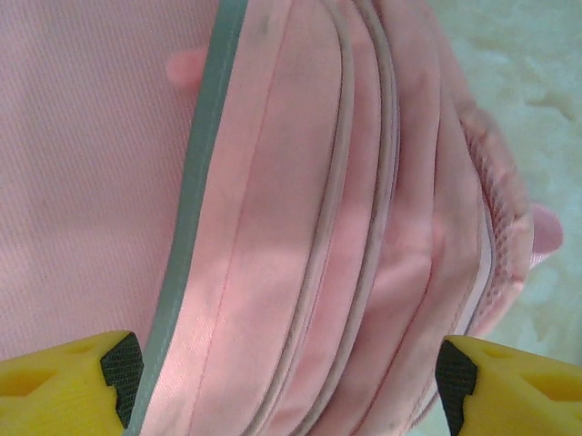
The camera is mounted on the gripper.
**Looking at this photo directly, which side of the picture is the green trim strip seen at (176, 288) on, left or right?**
Left

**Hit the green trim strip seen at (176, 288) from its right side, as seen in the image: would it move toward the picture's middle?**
No

